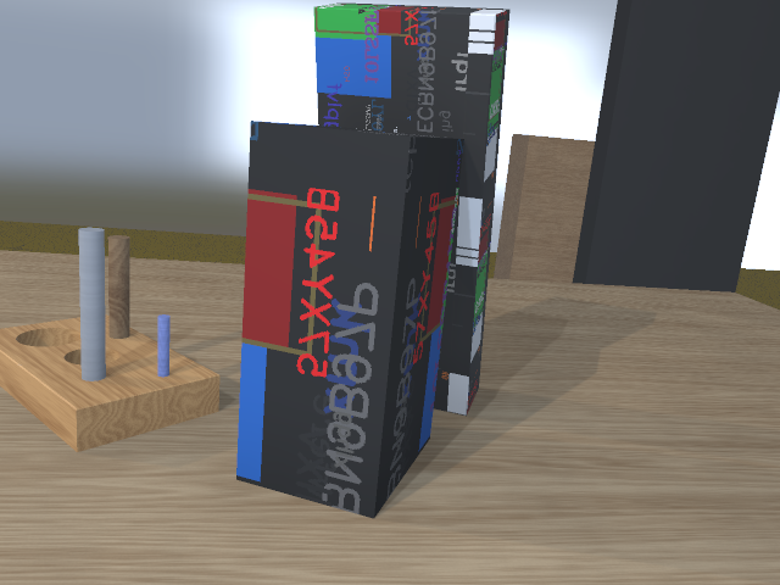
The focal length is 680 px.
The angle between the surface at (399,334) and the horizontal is 90°.
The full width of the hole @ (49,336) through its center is 3 centimetres.
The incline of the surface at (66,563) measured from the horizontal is 0°.
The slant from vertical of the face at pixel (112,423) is 0°.
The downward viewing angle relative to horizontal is 14°.
